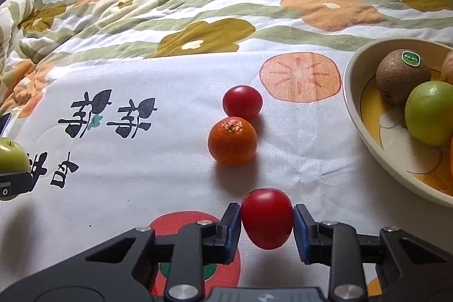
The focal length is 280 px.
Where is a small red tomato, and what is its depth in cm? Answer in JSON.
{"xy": [265, 210], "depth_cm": 13.1}
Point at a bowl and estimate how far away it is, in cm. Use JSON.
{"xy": [419, 166], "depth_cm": 19.7}
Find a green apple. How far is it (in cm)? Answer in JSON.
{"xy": [435, 108], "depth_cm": 17.9}
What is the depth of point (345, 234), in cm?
9.0
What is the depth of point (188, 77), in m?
0.285
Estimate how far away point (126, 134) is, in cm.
24.2
